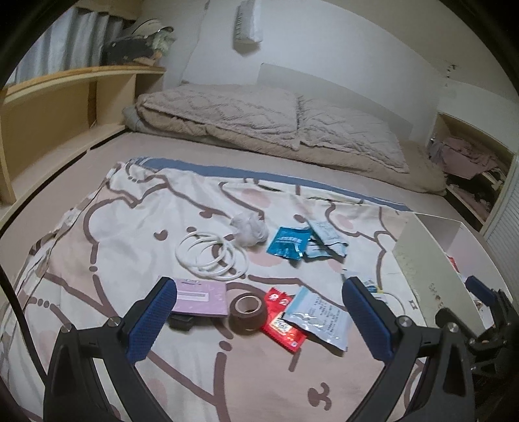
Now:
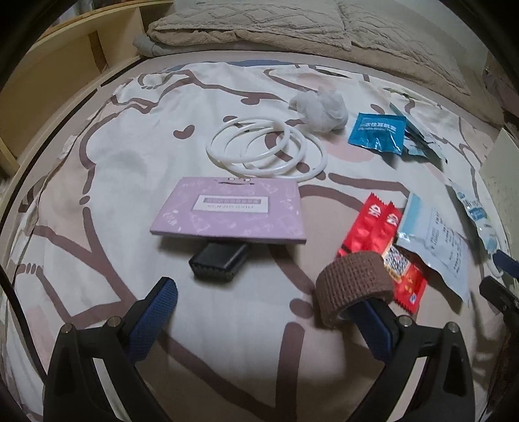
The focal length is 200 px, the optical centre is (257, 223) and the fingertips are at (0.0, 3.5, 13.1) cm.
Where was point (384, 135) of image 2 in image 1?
[291, 246]
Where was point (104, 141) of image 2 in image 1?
[103, 224]
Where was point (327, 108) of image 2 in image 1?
[253, 230]
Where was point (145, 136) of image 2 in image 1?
[134, 232]
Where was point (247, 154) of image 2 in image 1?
[200, 261]
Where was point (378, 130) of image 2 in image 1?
[288, 243]
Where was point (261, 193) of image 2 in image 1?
[205, 290]
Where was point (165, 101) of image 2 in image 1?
[147, 201]
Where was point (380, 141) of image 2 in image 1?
[289, 250]
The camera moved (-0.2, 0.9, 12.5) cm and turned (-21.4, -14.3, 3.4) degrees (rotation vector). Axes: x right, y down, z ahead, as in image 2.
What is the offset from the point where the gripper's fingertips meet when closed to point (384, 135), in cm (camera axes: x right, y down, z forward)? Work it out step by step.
Match in image 1: (291, 246)
Lens distortion: too large to triangulate
Estimated depth ≈ 16.5 cm
Right of the camera ≈ 13.5 cm
Down from the camera ≈ -9.3 cm
Offset = (right, down, depth) - fingertips = (13.5, -9.3, 16.5) - (0.0, 3.5, 13.1) = (13.5, -12.8, 3.4) cm
If I closed now, would that point be between the fingertips? no
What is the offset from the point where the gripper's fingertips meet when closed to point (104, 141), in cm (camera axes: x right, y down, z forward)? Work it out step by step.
Match in image 1: (103, 224)
Lens distortion: too large to triangulate
Estimated depth ≈ 17.4 cm
Right of the camera ≈ -18.5 cm
Down from the camera ≈ -9.9 cm
Offset = (right, down, depth) - fingertips = (-18.5, -9.9, 17.4) - (0.0, 3.5, 13.1) = (-18.5, -13.4, 4.3) cm
If I closed now, would that point be between the fingertips? no
